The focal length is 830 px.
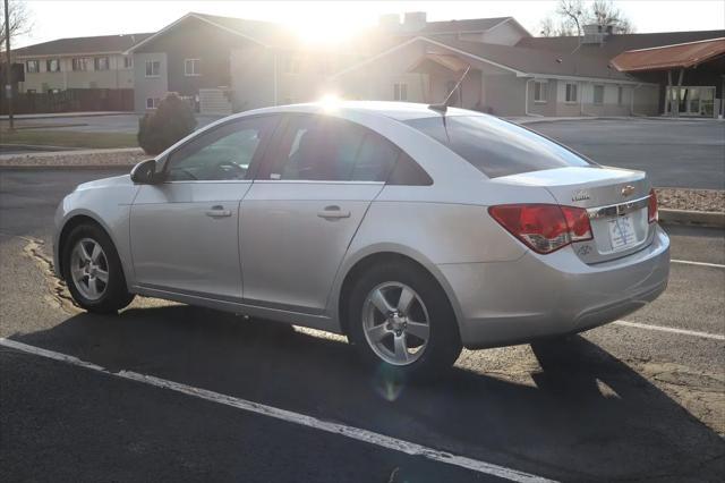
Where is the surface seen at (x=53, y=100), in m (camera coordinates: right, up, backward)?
(-23.79, 10.87, -64.19)

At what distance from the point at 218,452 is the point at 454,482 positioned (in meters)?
1.14

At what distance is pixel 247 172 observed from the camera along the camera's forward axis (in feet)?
18.5

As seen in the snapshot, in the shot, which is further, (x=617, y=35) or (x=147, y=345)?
(x=617, y=35)

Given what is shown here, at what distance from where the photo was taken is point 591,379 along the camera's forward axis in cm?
504

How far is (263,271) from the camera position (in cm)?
542

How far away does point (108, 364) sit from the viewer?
17.4ft

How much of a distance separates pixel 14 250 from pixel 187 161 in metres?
4.04

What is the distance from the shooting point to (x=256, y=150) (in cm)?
565

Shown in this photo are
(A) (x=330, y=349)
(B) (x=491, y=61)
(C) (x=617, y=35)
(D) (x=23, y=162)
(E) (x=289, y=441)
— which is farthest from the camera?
(C) (x=617, y=35)

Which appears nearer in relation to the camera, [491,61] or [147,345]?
[147,345]

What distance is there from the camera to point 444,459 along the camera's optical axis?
389cm

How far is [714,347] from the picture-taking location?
5.64 meters

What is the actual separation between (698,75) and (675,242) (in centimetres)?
5035

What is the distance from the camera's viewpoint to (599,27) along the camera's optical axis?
67.4m

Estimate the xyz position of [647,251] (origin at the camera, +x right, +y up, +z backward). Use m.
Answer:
(1.72, -0.06, -5.02)

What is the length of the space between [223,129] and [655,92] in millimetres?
58999

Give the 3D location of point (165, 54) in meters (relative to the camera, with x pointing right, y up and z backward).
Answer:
(-14.08, 13.35, -59.69)

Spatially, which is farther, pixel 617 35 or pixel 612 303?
pixel 617 35

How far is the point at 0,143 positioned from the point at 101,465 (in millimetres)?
26442

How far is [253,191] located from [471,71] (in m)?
46.1

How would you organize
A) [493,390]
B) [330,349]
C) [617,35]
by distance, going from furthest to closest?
[617,35] → [330,349] → [493,390]

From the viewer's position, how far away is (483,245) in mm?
4500
